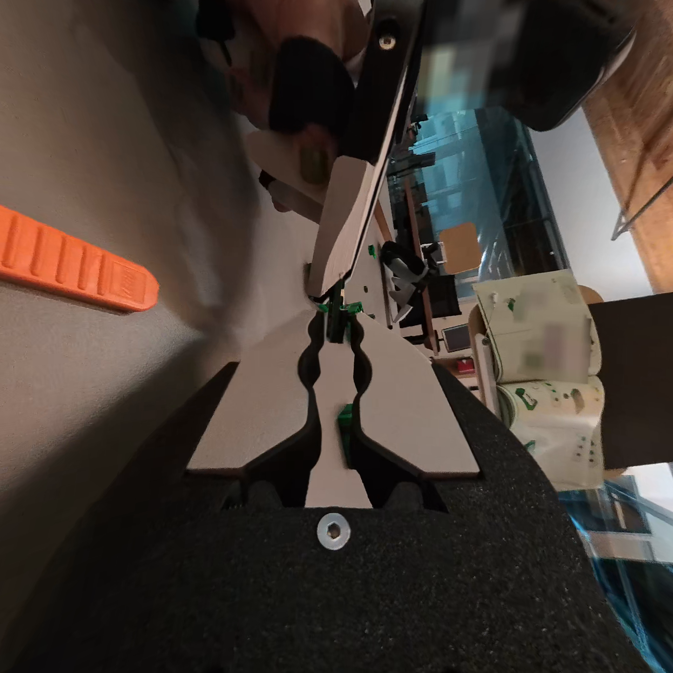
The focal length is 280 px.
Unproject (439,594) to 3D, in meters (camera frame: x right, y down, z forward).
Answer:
(0.015, 0.039, 0.043)

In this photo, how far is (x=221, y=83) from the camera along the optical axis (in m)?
0.157

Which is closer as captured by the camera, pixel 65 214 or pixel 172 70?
pixel 65 214

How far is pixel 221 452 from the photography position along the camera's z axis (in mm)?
66

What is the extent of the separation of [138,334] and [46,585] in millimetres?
63

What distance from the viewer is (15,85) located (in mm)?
72

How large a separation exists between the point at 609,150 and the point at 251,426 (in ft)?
17.814

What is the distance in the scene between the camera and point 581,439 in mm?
478

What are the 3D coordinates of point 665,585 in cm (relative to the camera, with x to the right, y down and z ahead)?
(368.7, 279.0, 316.8)

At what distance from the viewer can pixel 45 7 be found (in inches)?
3.18

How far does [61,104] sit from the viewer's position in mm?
81

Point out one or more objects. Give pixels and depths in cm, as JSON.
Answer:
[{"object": "orange brick separator", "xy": [73, 262], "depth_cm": 7.3}, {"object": "dark plate", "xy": [335, 326], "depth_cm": 13.2}]

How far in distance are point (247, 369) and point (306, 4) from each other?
0.130m

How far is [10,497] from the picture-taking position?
0.060 metres

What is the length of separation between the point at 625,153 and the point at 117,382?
543.6cm

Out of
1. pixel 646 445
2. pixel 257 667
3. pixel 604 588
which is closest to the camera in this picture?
pixel 257 667

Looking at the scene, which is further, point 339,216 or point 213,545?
point 339,216

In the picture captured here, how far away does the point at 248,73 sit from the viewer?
5.26 inches
